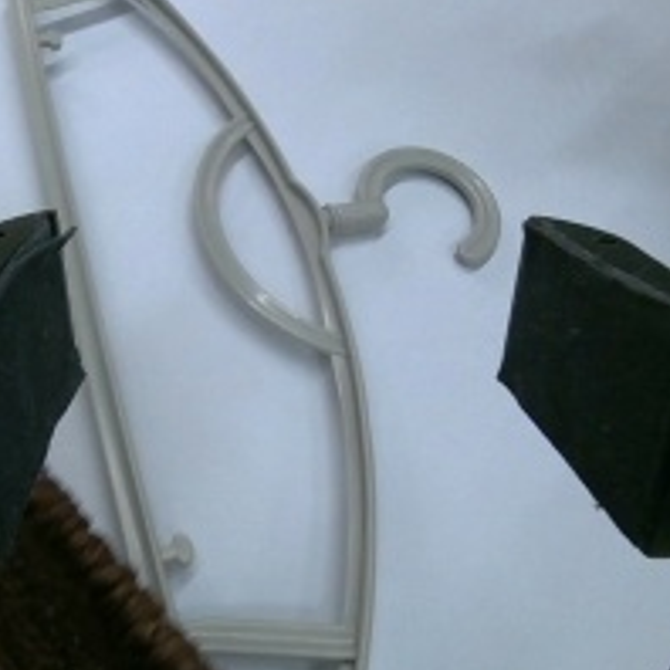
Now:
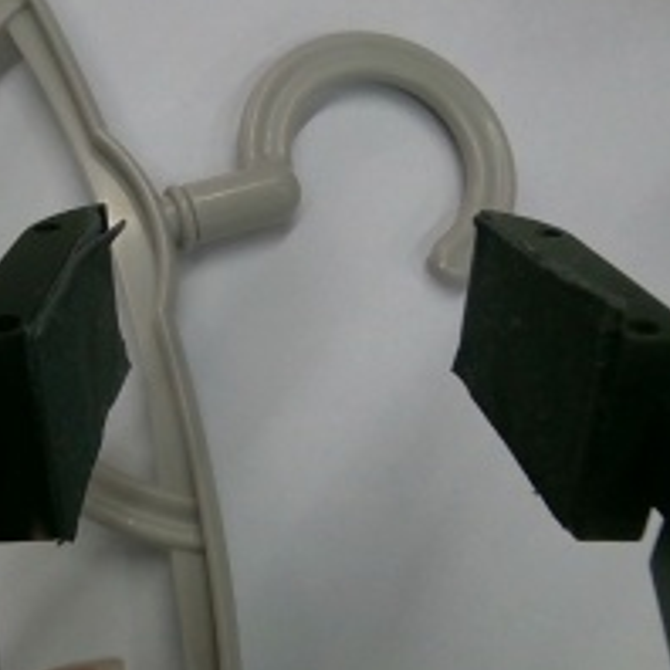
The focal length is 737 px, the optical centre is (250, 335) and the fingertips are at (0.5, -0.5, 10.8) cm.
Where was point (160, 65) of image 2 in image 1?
[317, 156]
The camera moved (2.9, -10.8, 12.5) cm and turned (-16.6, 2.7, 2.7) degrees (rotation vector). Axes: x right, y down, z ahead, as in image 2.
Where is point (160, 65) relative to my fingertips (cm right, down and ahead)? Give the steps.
Match in image 1: (317, 156)
Lens distortion: small
Without the rotation = (317, 156) rotated by (16.6, -2.7, -2.7) degrees = (273, -96)
Disparity in y = -96 - 65 = -161 px
Pixels from centre = -96 - 335 = -431 px
Depth = (focal length · move down - pixels from centre · move ahead) / disparity = (737 · (-10.8) - (-431) · 12.5) / (-161) = (-7959.6 - (-5387.5)) / (-161) = -2572.1 / (-161) = 16.0 cm
Right of the camera = (x - centre x) · depth / focal length = (160 - 250) · 16.0 / 737 = -2.0 cm
Down from the camera = (y - centre y) · depth / focal length = (65 - 335) · 16.0 / 737 = -5.9 cm
Offset = (right, down, depth) - fingertips = (-2.0, -5.9, 16.0) - (0.5, -0.5, 10.8) = (-2.5, -5.4, 5.2) cm
If I closed now, would that point be between the fingertips? no
